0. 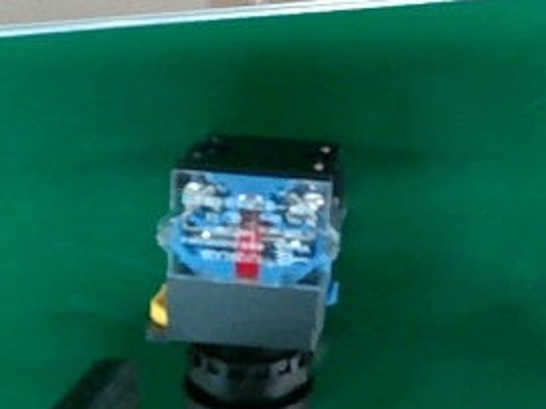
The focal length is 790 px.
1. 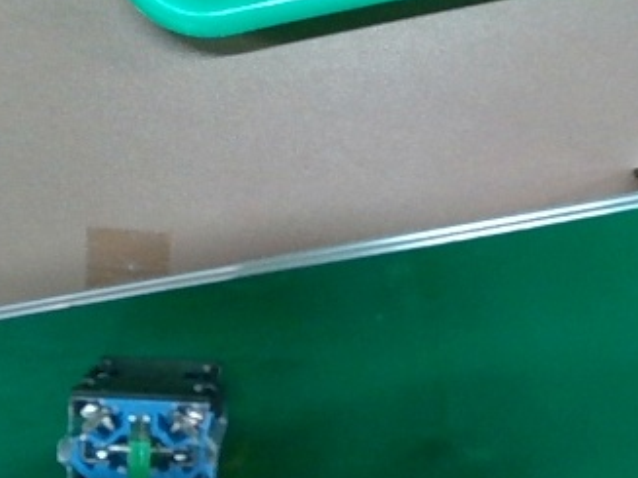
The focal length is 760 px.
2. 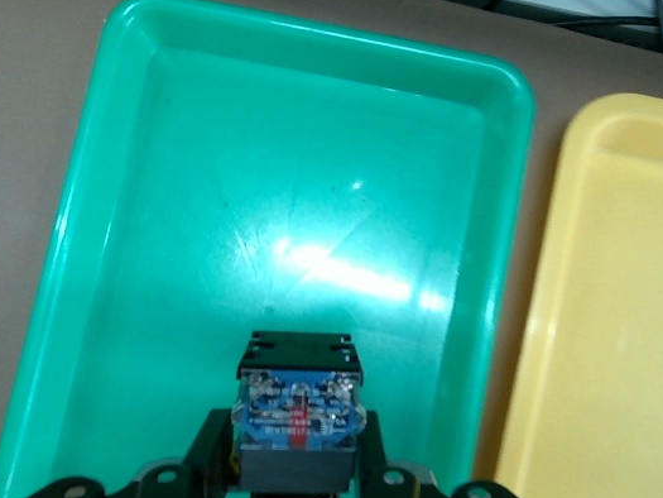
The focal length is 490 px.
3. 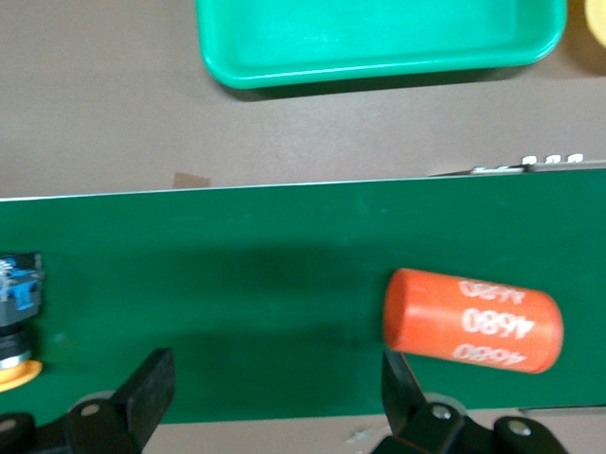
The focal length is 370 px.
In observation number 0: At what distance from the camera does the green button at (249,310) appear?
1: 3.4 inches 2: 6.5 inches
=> 2: 6.5 inches
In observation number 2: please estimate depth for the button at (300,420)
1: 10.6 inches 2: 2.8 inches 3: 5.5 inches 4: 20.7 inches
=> 3: 5.5 inches
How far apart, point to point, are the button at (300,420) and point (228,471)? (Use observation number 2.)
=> 1.2 inches
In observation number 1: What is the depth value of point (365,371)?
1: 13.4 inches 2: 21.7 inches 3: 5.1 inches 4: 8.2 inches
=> 4: 8.2 inches
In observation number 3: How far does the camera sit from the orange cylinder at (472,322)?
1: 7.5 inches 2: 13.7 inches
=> 1: 7.5 inches
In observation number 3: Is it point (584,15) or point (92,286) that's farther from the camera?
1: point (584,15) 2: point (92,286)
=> 1: point (584,15)
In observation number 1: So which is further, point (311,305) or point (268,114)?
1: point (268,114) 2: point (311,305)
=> 1: point (268,114)
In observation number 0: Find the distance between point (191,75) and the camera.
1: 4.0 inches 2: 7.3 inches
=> 2: 7.3 inches
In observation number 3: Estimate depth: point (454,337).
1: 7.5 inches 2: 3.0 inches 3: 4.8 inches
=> 1: 7.5 inches
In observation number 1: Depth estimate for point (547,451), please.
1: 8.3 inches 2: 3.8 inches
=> 1: 8.3 inches
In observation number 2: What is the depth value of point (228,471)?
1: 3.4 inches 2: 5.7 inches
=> 2: 5.7 inches
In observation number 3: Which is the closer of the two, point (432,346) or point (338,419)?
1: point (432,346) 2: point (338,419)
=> 1: point (432,346)
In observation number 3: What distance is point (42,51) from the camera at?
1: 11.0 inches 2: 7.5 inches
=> 1: 11.0 inches
